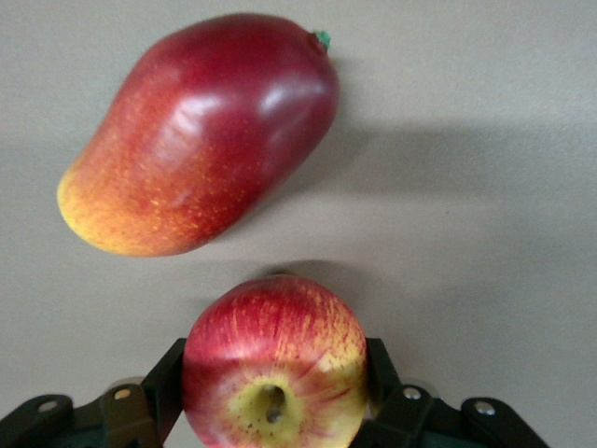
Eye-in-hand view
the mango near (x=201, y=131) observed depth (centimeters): 11
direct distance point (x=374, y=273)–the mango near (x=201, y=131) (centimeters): 11
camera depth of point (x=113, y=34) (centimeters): 16
